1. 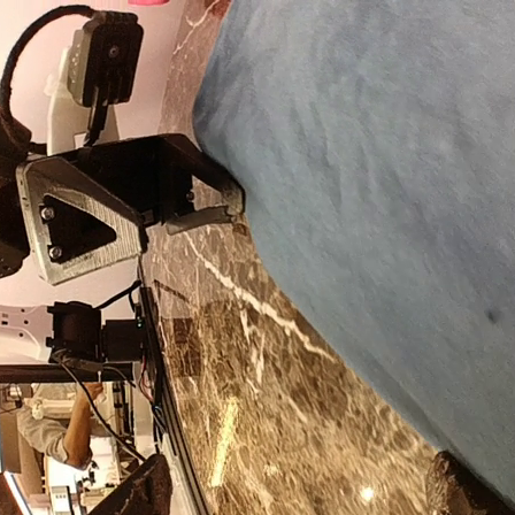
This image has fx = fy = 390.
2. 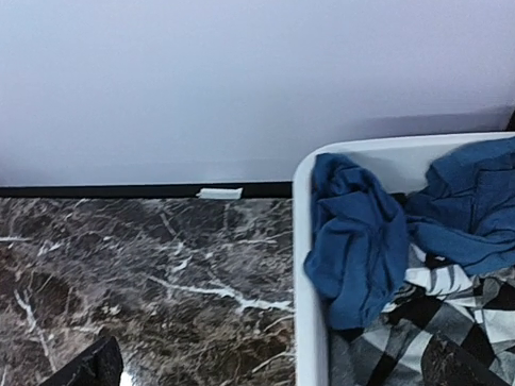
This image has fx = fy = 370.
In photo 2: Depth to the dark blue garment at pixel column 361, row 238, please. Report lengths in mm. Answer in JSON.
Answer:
{"value_mm": 245}
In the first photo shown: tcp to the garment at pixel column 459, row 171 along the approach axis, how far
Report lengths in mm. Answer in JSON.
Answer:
{"value_mm": 22}
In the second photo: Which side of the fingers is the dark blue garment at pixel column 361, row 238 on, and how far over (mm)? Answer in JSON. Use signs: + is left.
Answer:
{"left_mm": -61}
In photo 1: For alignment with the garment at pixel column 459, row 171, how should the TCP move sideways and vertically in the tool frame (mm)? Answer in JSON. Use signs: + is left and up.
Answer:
{"left_mm": -36, "up_mm": 73}
